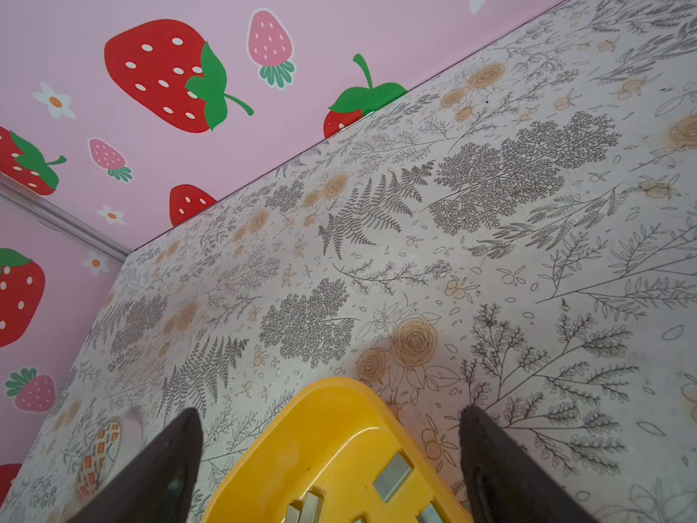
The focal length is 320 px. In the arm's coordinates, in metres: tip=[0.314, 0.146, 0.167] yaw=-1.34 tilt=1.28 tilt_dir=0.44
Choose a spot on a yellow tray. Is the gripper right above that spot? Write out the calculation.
Yellow tray: at (325, 386)
Where the gripper would land: (436, 474)
Gap right in the picture ≈ -0.064 m
Gap up in the picture ≈ 0.051 m
Picture right, in the arm's axes = (cos(yaw), sin(yaw)) = (cos(-1.34), sin(-1.34)) = (0.229, -0.973)
Picture up, in the arm's axes = (-sin(yaw), cos(yaw)) = (0.973, 0.229)
Move = gap right × picture right + gap up × picture up = -0.064 × (0.229, -0.973) + 0.051 × (0.973, 0.229) = (0.035, 0.074) m
Goal = tip + move = (0.314, 0.146) + (0.035, 0.074) = (0.349, 0.220) m
Distance to move = √(0.035² + 0.074²) = 0.082 m
Lined up (within 0.02 m)? 0.082 ≥ 0.02, so no
